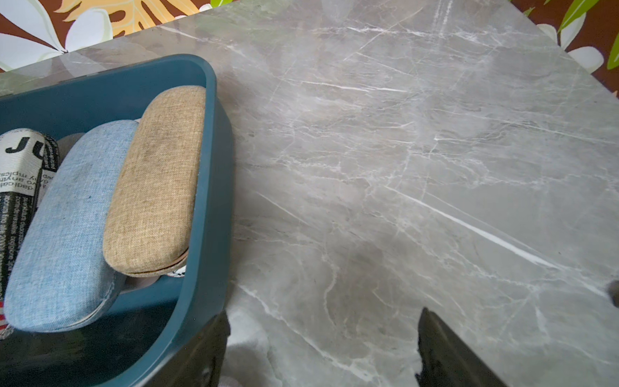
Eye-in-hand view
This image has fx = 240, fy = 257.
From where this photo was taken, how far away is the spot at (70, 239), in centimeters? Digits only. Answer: 16.0
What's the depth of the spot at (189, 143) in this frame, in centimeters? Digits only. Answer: 18.0
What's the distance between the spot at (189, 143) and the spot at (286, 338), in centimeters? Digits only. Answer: 15.4
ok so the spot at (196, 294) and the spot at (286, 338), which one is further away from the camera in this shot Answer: spot at (286, 338)
